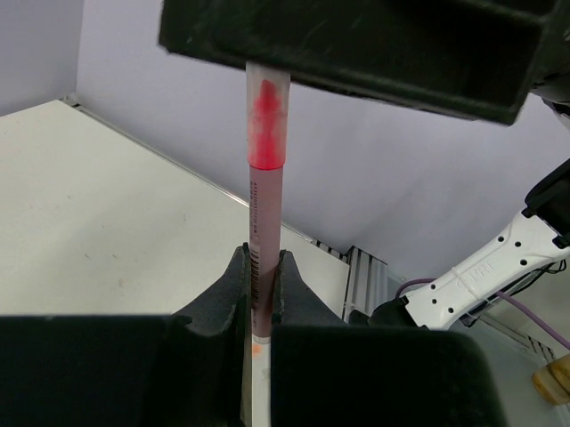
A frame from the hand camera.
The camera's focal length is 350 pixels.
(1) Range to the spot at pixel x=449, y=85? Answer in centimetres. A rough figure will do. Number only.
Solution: 9
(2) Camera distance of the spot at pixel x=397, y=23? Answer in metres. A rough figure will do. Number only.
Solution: 0.08
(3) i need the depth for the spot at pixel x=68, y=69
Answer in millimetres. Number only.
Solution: 710
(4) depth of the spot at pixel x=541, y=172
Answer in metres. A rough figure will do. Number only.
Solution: 0.61
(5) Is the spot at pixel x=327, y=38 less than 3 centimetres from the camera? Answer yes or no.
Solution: No
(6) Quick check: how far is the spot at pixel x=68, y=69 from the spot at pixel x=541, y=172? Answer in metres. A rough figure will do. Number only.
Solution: 0.93
